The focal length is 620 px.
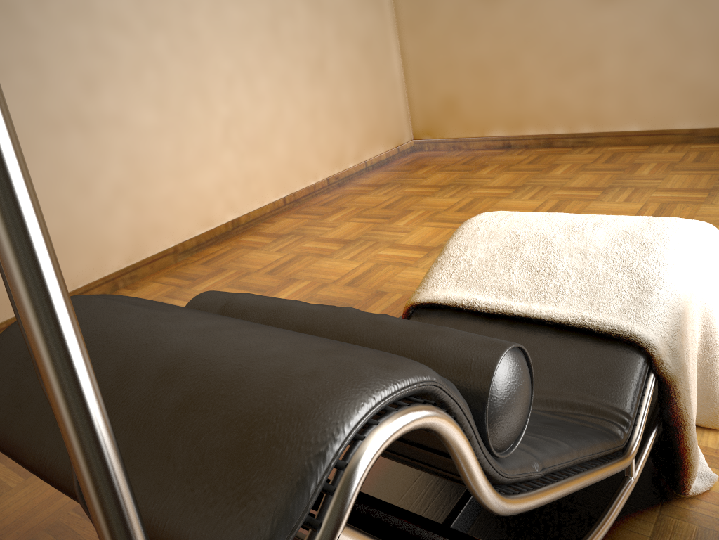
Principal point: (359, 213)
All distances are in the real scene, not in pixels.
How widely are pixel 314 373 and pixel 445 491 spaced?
3.64 ft

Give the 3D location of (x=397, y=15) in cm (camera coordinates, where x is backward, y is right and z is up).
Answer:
(-512, 32, 164)

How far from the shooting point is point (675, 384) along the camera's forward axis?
3.97 feet

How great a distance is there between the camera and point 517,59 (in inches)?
183

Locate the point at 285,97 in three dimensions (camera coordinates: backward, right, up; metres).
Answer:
(-4.18, -0.50, 0.79)

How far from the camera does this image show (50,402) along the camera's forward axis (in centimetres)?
33

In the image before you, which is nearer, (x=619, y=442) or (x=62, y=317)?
(x=62, y=317)

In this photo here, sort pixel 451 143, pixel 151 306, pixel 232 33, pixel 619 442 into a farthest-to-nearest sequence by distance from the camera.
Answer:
pixel 451 143 → pixel 232 33 → pixel 619 442 → pixel 151 306

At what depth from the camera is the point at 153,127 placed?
3393 millimetres

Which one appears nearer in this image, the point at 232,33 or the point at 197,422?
the point at 197,422

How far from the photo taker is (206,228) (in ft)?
12.2

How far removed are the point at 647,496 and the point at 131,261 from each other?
2.72 m

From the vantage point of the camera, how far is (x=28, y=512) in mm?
1664

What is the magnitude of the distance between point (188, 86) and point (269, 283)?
52.4 inches

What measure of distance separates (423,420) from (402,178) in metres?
4.06

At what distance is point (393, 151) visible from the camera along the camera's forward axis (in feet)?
17.1

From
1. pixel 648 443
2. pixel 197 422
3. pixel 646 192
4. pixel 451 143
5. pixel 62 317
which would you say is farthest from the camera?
pixel 451 143

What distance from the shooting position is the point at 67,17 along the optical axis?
9.84ft

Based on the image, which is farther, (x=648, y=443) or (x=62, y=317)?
(x=648, y=443)

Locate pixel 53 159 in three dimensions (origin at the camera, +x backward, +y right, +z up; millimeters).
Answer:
(-2971, -1468, 262)

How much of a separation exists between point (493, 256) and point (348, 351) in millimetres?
1048

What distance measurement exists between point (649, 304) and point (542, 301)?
218 mm

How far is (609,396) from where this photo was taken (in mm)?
1174
